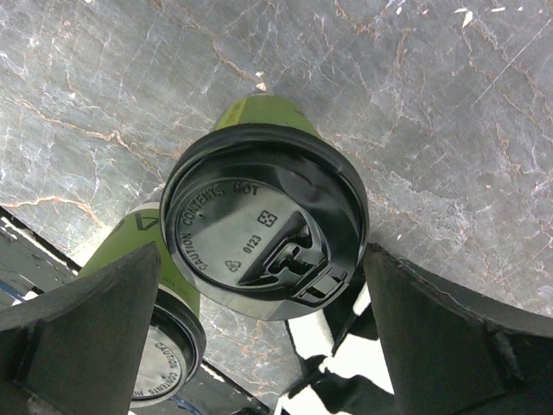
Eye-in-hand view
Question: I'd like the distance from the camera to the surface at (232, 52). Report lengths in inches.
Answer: About 8.9 inches

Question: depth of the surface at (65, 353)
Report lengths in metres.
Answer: About 0.077 metres

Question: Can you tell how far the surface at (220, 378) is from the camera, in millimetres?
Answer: About 388 millimetres

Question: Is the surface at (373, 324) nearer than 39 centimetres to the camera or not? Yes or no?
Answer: Yes

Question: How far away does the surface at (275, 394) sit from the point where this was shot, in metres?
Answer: About 0.407 metres

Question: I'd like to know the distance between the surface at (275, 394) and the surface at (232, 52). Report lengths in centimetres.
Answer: About 35.1 centimetres

